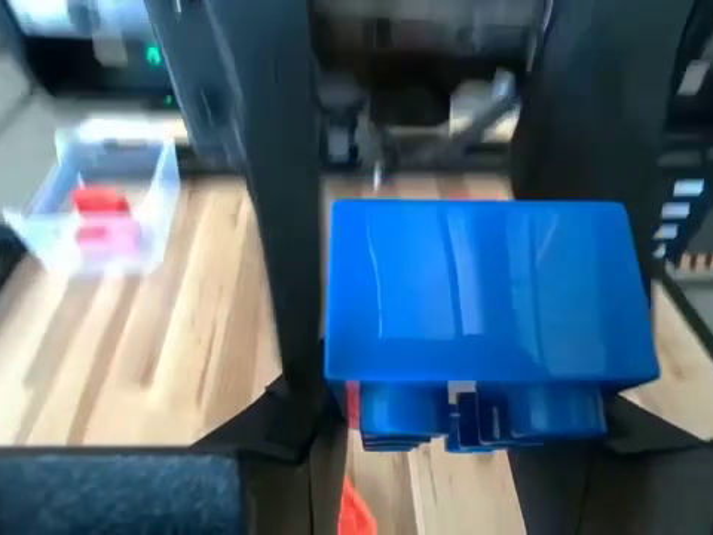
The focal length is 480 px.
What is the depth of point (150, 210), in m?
0.505
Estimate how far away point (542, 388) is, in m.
0.062
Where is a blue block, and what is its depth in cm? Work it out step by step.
Position in the image: (487, 292)
Edges: (327, 321), (649, 326)
Apparent size = sqrt((649 - 327)^2 + (326 - 321)^2) = 322 px
Real size ≈ 4.2 cm
Depth = focal length * real size / apparent size = 480 * 4.2 / 322 = 6.3 cm
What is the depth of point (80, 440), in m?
0.392
